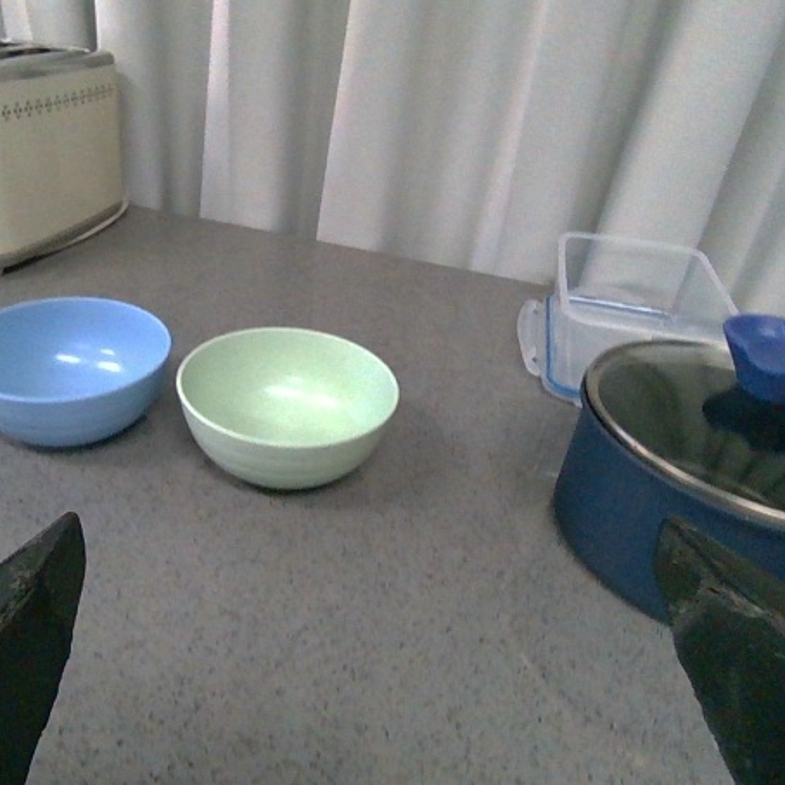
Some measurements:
**Question:** If the image were cropped to keep only x >= width / 2, would the blue bowl @ <59, 370> be cut out?
**Answer:** yes

**Question:** Suppose the planner mirrors the frame horizontally. Which side, right or left, holds the blue bowl @ <59, 370>?
**Answer:** right

